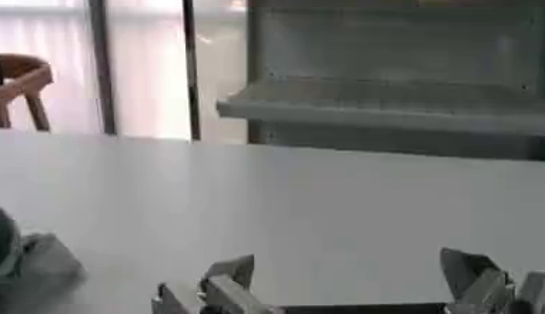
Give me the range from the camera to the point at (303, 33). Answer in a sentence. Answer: The range from the camera to the point at (303, 33) is 59.3 in.
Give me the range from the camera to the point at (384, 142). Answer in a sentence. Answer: The range from the camera to the point at (384, 142) is 58.8 in.
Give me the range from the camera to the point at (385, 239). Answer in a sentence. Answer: The range from the camera to the point at (385, 239) is 15.4 in.
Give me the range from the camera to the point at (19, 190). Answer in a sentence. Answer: The range from the camera to the point at (19, 190) is 20.5 in.
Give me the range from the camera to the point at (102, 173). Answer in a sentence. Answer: The range from the camera to the point at (102, 173) is 22.1 in.
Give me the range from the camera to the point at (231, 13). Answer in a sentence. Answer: The range from the camera to the point at (231, 13) is 69.1 in.
